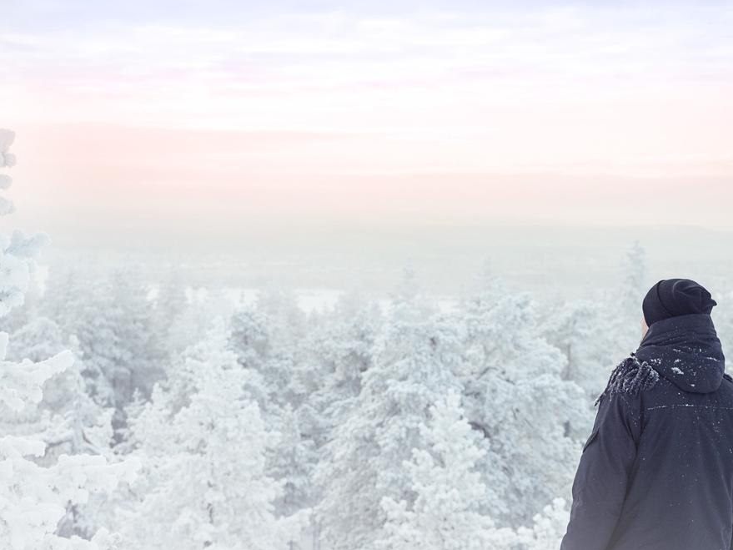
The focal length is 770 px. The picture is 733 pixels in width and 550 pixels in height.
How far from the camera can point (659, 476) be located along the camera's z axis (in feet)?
10.6

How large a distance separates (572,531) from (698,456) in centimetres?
62

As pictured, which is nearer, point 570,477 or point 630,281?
point 570,477

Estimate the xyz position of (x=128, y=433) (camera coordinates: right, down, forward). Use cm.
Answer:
(-886, 589, 2890)

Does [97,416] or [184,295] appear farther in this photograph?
[184,295]

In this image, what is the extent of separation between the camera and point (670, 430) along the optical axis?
3.20 m

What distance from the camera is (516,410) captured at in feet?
74.7

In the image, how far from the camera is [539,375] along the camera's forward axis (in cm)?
2281

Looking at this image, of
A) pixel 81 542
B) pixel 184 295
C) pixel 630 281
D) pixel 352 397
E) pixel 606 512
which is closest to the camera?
pixel 606 512

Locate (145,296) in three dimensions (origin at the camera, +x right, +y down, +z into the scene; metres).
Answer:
(-12.45, 1.23, 43.82)

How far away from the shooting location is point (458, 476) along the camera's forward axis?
1398 centimetres

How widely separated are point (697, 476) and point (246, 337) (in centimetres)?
2907

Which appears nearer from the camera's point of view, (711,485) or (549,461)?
(711,485)

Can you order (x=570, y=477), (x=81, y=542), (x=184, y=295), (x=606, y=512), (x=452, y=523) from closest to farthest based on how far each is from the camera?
1. (x=606, y=512)
2. (x=81, y=542)
3. (x=452, y=523)
4. (x=570, y=477)
5. (x=184, y=295)

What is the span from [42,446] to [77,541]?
2.65 feet

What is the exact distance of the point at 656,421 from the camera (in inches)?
126

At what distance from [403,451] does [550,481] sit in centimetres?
536

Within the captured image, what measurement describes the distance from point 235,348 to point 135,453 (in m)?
11.2

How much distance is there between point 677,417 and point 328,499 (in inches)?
746

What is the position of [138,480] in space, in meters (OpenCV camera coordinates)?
(-5.33, 4.81, 18.20)

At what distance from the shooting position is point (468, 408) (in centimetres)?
2208

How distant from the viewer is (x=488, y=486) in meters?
20.1

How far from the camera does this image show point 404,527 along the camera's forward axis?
1407 cm
